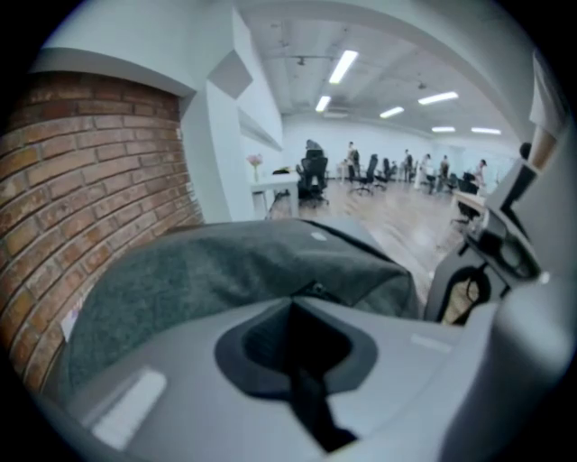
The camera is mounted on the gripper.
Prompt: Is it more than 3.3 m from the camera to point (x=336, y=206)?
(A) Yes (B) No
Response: B

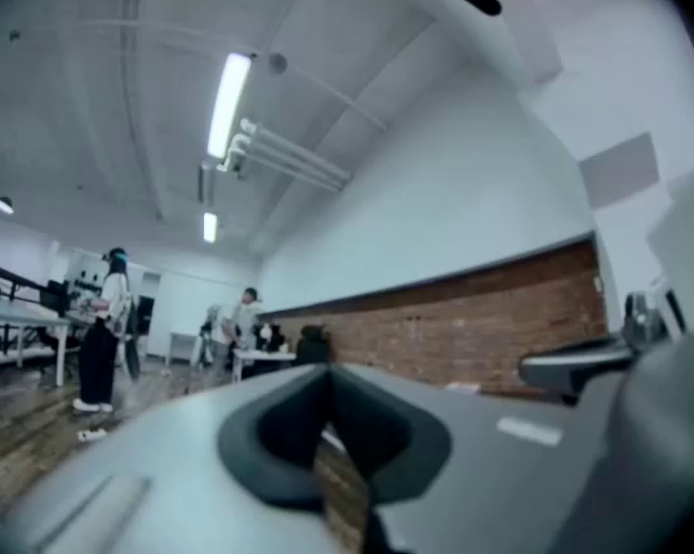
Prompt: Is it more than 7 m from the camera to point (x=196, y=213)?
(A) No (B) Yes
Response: A

